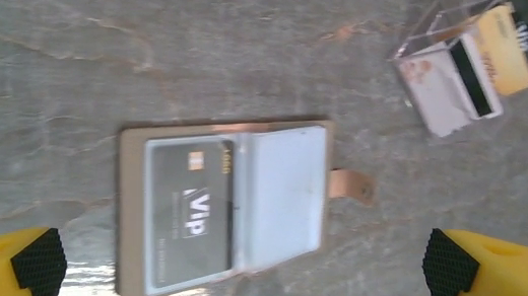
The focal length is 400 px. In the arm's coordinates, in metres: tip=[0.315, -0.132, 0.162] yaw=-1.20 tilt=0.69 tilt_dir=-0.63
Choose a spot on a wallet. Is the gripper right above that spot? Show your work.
Wallet: at (223, 211)
Spot straight below the gripper: (91, 143)
Error right in the picture: about 0.077 m
Error up in the picture: about -0.051 m
Picture right, in the arm's axes = (cos(yaw), sin(yaw)) = (cos(-1.20), sin(-1.20)) = (0.362, -0.932)
Picture up, in the arm's axes = (-sin(yaw), cos(yaw)) = (0.932, 0.362)
Move = error right * picture right + error up * picture up = 0.077 * (0.362, -0.932) + (-0.051) * (0.932, 0.362) = (-0.020, -0.090) m
New position = tip + move = (0.315, -0.132) + (-0.020, -0.090) = (0.295, -0.222) m
Distance to move = sqrt((-0.020)^2 + (-0.090)^2) = 0.092 m
Lined up (within 0.02 m)? 0.092 >= 0.02, so no
